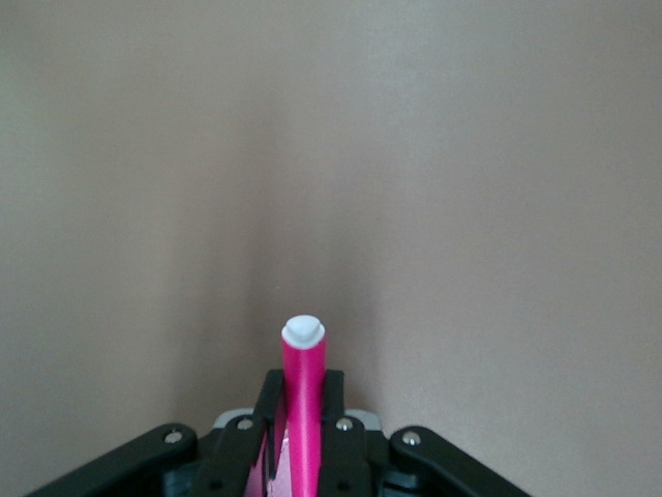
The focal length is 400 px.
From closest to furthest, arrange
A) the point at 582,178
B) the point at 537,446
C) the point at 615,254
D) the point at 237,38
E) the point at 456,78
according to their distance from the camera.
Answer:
the point at 537,446 < the point at 615,254 < the point at 582,178 < the point at 456,78 < the point at 237,38

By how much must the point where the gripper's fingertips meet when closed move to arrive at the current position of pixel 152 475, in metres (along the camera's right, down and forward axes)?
(-0.034, -0.004, -0.066)

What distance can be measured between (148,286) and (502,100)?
327 mm

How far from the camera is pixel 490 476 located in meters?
0.10

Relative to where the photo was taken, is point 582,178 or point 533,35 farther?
point 533,35

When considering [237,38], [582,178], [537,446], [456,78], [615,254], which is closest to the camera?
[537,446]

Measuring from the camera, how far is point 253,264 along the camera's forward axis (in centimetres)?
30.5

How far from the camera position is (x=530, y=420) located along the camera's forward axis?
0.26m

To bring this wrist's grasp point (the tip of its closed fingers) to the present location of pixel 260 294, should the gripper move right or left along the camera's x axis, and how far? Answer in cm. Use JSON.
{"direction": "left", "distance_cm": 4.4}

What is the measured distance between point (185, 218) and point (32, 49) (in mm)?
253

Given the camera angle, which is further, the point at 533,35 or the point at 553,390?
the point at 533,35

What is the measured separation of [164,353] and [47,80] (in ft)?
0.95

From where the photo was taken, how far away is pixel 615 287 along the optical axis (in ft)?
0.94

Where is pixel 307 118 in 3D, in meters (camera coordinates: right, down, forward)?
(-0.022, -0.113, 0.345)

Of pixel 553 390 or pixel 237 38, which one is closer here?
pixel 553 390

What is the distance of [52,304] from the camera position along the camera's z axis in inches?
11.89

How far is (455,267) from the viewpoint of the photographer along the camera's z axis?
11.67 inches

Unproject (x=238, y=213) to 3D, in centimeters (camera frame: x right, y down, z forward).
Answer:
(-7.6, -2.9, 31.9)

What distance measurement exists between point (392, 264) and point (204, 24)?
11.77 inches

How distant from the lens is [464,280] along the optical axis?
293 millimetres

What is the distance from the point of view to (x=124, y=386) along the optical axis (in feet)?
0.92

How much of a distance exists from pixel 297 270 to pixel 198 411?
0.12 meters

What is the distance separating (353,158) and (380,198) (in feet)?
0.14

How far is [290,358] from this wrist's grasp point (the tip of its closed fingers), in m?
0.04

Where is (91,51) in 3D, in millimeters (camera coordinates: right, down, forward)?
(-234, -192, 382)

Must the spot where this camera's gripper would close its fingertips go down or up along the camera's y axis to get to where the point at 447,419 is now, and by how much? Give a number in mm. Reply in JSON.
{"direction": "down", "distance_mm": 52}

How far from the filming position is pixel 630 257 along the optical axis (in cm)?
29.2
